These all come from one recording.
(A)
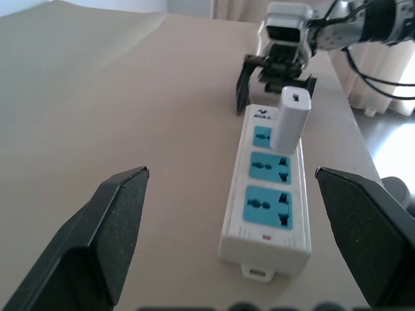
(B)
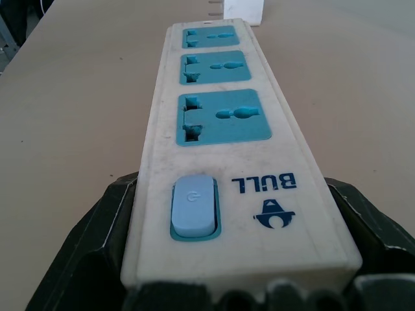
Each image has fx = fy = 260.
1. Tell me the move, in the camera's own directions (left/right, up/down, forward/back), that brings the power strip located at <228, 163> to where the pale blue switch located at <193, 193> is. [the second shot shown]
Left by 10 millimeters, down by 8 millimeters, back by 11 millimeters
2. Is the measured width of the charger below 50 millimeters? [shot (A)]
Yes
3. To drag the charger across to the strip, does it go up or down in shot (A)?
Down
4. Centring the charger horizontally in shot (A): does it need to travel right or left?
Left
